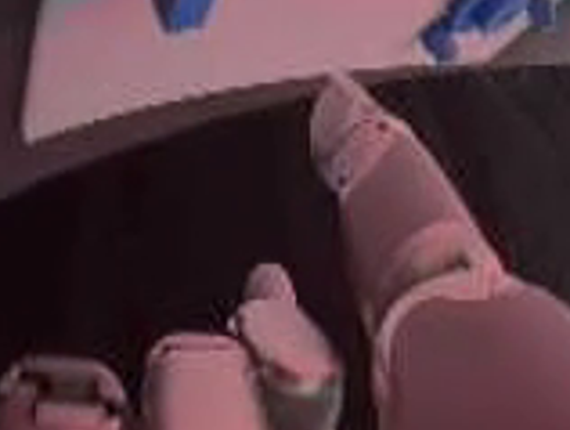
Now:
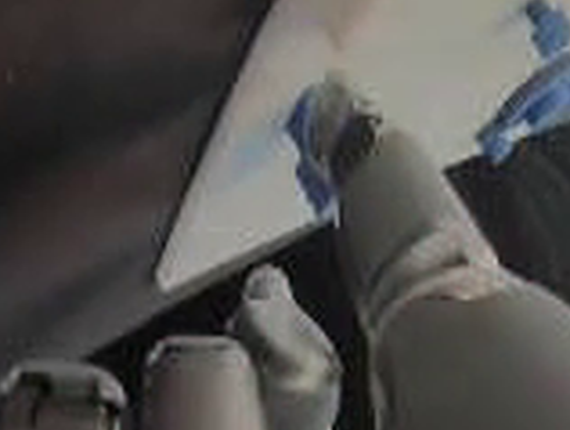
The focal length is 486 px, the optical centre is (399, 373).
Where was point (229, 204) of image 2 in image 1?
[91, 40]
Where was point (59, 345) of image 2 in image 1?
out of view
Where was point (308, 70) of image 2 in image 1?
out of view
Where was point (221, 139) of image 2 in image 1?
out of view
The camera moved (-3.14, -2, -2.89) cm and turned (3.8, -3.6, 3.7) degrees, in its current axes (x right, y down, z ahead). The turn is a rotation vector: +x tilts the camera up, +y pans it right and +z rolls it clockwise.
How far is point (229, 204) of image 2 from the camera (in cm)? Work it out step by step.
In image 1: (91, 40)
Lens distortion: too large to triangulate
Estimated depth ≈ 15.5 cm
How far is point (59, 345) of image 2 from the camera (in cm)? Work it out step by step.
In image 1: out of view, so can't triangulate
Estimated depth ≈ 15.7 cm
